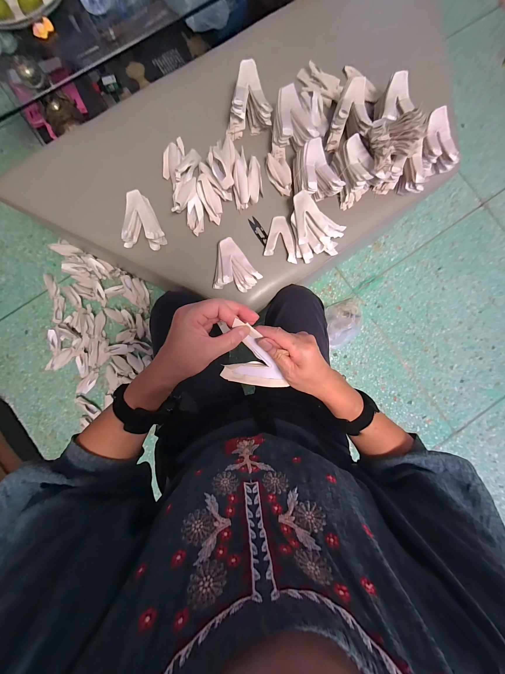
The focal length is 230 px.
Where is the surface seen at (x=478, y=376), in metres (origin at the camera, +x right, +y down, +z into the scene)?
(0.952, 0.165, 0.976)

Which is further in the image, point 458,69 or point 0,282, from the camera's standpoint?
point 458,69

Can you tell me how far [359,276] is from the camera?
0.962 m

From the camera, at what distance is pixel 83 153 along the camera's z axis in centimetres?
58.6

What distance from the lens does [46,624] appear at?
6.11 inches

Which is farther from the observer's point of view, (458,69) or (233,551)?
(458,69)

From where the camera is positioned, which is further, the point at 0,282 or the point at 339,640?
the point at 0,282

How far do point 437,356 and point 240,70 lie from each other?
1140mm

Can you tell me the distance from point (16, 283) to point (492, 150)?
2071 mm

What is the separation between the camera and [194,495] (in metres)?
0.245

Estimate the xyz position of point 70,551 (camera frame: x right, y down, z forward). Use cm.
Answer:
(-15.4, 18.1, 19.6)

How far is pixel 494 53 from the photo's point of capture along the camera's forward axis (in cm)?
105.8

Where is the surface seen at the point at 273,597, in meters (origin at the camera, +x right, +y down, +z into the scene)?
(0.014, 0.174, 0.155)

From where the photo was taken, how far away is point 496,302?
1.009 metres

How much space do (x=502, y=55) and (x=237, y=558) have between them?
2048 millimetres

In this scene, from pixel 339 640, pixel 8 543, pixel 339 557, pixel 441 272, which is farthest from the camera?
pixel 441 272

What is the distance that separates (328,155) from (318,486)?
2.387 feet

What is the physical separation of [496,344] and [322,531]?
1261mm

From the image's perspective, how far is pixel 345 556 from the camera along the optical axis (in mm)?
195

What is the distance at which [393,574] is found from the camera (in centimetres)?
18.1

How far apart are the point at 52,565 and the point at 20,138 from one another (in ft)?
4.778

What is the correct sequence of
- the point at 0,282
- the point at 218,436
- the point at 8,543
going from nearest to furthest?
the point at 8,543
the point at 218,436
the point at 0,282

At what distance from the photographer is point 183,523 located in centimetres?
21.7
